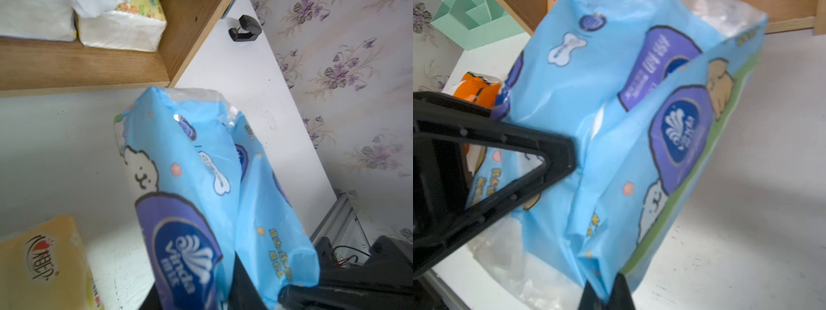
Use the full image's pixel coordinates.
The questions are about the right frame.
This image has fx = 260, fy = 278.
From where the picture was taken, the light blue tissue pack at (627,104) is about 102mm away.
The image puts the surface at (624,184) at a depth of 86mm.
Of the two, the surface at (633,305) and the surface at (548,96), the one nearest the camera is the surface at (633,305).
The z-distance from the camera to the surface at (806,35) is 235mm.
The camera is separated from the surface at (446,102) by 128mm.
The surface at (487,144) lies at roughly 103mm from the camera.
